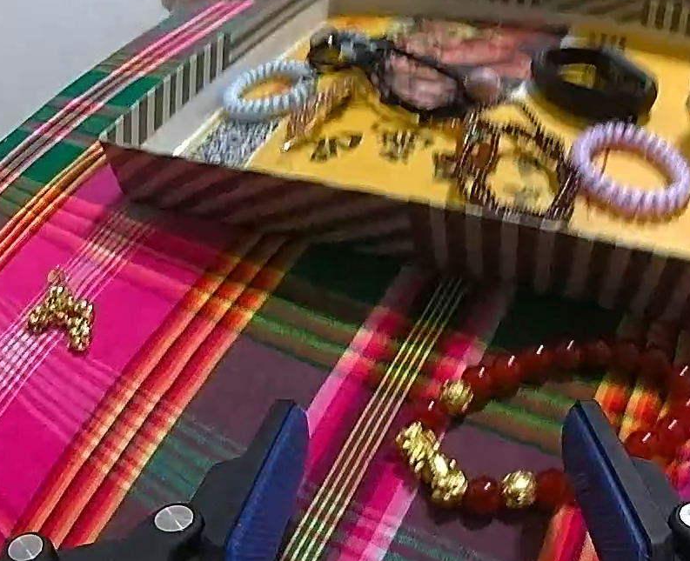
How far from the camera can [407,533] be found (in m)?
0.125

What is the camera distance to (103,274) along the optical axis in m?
0.208

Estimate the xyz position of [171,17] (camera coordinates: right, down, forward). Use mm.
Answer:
(-162, -229, 419)

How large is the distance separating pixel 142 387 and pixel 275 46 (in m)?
0.230

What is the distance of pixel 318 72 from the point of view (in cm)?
27.2

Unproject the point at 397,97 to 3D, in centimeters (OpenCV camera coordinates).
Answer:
(2.3, -8.6, 24.3)

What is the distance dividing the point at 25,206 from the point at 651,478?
299mm

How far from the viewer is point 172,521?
0.076 metres

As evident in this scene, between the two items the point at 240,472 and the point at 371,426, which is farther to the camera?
the point at 371,426

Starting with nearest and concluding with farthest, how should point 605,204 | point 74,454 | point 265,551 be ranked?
1. point 265,551
2. point 74,454
3. point 605,204

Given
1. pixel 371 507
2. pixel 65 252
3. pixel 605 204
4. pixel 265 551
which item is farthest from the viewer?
pixel 65 252

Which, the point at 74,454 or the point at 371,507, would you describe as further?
the point at 74,454

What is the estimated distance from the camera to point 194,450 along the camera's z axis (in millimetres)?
151

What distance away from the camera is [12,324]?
0.198 metres

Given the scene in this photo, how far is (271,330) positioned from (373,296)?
3.6 centimetres

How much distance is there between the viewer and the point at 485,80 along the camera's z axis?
0.770 ft

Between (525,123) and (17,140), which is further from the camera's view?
(17,140)

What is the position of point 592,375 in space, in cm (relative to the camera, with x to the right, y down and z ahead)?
(7.3, 2.9, 14.5)

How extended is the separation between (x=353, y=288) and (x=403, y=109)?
0.342ft

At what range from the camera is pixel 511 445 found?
0.449ft

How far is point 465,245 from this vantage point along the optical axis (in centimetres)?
16.1

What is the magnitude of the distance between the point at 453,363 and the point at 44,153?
10.95 inches

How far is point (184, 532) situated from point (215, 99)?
0.812 ft
